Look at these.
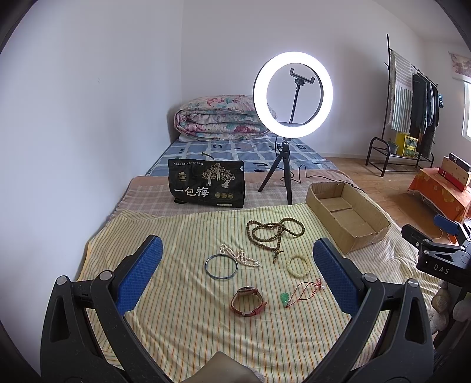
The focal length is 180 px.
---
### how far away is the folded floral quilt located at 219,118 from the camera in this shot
1.235 m.

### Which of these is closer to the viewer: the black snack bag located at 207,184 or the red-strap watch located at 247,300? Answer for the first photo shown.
The red-strap watch.

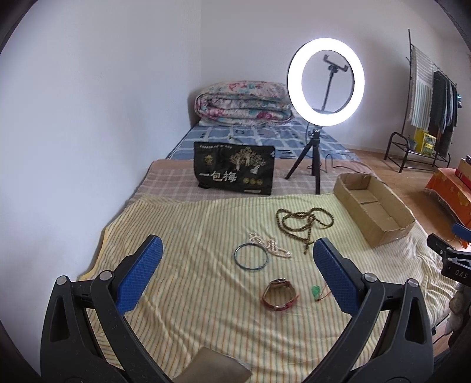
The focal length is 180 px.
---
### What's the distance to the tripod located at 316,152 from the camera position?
0.511 m.

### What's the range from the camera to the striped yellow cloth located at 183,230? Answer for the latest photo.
0.406 m.

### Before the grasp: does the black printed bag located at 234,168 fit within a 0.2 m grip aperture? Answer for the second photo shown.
Yes.

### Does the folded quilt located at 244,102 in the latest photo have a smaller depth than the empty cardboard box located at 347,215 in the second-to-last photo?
No.

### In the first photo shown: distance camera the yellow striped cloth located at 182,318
0.251 m.

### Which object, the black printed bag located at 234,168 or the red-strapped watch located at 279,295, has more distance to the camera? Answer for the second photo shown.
The black printed bag.

